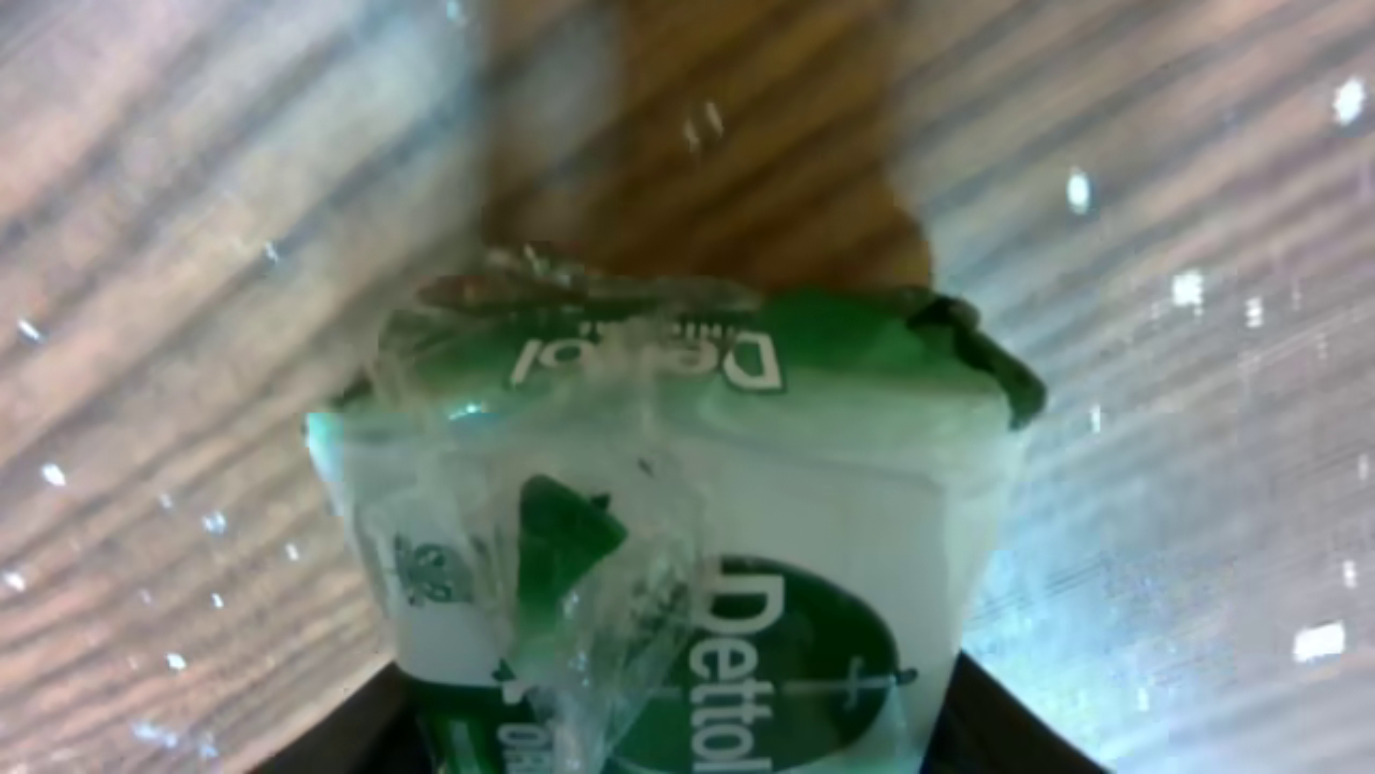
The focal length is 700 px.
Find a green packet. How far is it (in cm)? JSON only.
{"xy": [671, 474], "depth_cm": 5.5}
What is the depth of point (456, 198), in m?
0.07
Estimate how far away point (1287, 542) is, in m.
0.09
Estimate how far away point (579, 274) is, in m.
0.07
